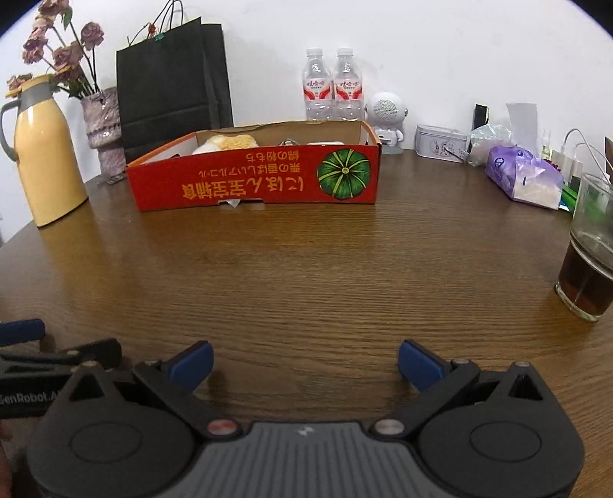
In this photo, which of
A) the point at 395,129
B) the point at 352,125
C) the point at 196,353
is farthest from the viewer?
the point at 395,129

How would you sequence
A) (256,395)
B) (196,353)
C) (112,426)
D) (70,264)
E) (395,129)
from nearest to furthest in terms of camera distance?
(112,426) → (196,353) → (256,395) → (70,264) → (395,129)

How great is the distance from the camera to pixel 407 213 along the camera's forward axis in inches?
11.67

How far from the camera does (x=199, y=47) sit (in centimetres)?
38.8

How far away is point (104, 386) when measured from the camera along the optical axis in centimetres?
6.2

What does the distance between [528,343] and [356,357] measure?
0.124 m

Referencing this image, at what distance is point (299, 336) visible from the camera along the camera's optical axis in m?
0.171

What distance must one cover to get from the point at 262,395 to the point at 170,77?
1.992 ft

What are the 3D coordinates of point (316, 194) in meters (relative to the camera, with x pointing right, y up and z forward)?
(0.012, 0.093, 0.314)

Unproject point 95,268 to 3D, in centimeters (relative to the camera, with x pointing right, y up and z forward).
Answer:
(-22.6, 0.9, 24.5)

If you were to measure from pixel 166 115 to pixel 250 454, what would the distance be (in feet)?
2.086

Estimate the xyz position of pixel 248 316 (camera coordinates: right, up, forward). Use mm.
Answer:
(-38, -26, 186)

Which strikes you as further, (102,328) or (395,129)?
(395,129)

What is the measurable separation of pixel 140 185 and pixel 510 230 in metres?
0.470

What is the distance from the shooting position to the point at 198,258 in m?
0.246

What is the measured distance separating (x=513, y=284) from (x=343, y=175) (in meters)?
0.205

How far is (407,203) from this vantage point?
1.050ft

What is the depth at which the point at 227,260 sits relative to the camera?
0.785ft

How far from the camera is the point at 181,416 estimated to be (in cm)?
5.8

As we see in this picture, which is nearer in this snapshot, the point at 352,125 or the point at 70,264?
the point at 70,264

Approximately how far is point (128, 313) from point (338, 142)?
16.81 inches

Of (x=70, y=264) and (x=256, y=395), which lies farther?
(x=70, y=264)

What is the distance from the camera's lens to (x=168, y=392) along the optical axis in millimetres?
67
